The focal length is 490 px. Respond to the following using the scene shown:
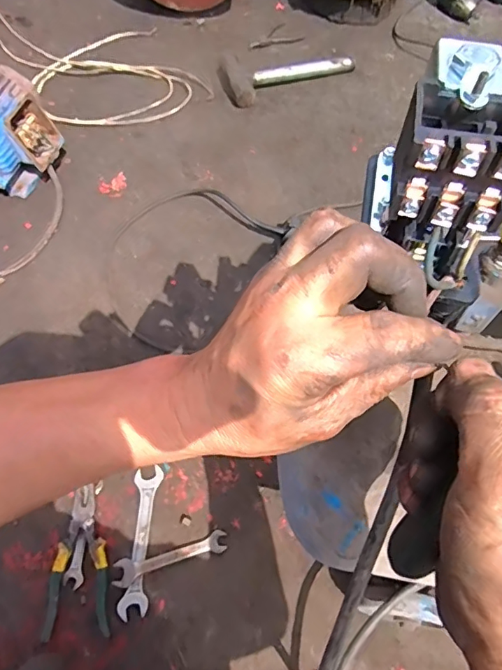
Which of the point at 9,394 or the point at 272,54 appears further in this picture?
the point at 272,54

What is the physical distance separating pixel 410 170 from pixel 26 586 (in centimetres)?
69.1

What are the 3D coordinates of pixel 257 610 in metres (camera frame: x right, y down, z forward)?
(0.009, 0.356, 0.633)

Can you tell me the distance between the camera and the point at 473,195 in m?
0.20

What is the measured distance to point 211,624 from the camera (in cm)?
62.5

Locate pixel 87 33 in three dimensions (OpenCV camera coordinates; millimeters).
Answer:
(-441, -812, 1326)

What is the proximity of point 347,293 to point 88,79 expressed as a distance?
1265 millimetres

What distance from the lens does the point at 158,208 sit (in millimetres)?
997

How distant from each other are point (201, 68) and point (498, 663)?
1.43 meters

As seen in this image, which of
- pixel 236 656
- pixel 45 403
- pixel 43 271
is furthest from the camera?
pixel 43 271

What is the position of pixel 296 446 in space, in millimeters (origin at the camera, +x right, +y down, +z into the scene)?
(21, 53, 232)

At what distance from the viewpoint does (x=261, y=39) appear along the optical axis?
133.4cm

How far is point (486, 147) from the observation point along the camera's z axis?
7.10 inches

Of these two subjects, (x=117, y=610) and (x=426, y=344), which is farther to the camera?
(x=117, y=610)

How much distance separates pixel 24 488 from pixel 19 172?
900mm

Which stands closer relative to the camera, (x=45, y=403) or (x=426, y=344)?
(x=426, y=344)

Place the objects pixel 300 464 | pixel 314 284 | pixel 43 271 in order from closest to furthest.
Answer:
pixel 314 284 → pixel 300 464 → pixel 43 271

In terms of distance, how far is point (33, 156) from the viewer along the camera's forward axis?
0.95 metres

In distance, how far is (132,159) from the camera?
1.08 metres

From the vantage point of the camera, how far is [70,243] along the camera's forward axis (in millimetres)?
945

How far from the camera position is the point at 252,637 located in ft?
2.03

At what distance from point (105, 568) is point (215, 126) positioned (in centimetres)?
95.9

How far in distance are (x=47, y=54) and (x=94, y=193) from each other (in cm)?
52.8
